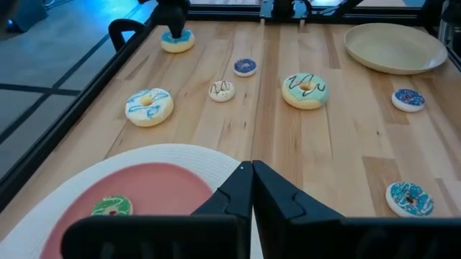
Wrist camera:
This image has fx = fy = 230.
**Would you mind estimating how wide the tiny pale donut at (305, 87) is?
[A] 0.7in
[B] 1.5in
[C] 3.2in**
[C]

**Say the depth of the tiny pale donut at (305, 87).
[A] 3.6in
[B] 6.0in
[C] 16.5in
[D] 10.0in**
[C]

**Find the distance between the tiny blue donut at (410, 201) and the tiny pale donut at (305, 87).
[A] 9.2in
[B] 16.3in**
[A]

